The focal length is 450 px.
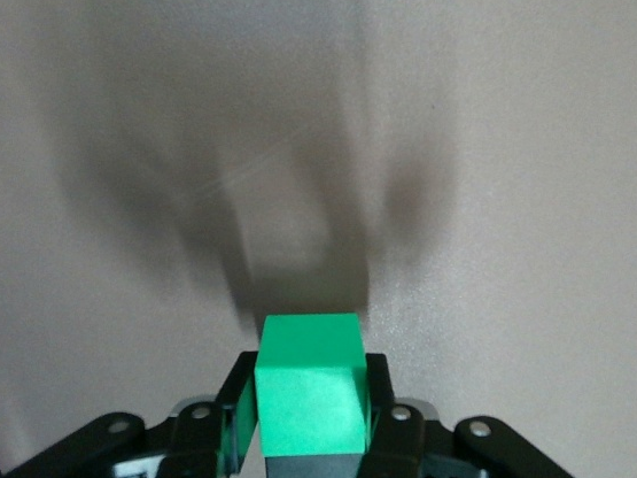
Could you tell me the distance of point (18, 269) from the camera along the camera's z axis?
17.5cm

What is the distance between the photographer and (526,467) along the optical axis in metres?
0.09

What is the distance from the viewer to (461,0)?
5.02 inches

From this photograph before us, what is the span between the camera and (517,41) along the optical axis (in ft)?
0.43

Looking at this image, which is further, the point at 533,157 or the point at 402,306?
the point at 402,306

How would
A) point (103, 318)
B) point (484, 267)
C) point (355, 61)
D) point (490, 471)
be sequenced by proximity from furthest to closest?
point (103, 318) → point (484, 267) → point (355, 61) → point (490, 471)

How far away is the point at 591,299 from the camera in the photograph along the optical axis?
0.16 m

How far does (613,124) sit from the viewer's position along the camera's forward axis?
0.447ft

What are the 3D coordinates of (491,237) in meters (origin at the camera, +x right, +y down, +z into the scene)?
(0.061, -0.001, 0.154)

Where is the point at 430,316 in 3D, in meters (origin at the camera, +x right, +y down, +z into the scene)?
(0.043, 0.029, 0.167)

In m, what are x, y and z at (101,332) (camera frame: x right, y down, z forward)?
(-0.087, 0.037, 0.183)

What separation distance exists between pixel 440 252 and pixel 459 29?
73 mm

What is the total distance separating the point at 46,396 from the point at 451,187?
0.621 feet

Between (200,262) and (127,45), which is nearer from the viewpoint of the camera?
(127,45)

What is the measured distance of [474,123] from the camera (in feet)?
0.46

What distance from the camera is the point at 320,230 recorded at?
6.23 inches

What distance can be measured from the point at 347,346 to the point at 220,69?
99mm

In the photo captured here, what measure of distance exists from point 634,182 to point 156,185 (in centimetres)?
16.3

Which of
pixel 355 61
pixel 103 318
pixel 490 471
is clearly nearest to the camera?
pixel 490 471

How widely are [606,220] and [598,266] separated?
0.02 meters

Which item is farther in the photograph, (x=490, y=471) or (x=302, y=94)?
(x=302, y=94)

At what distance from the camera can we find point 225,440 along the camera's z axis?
0.381 ft

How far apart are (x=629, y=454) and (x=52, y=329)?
24.6 cm
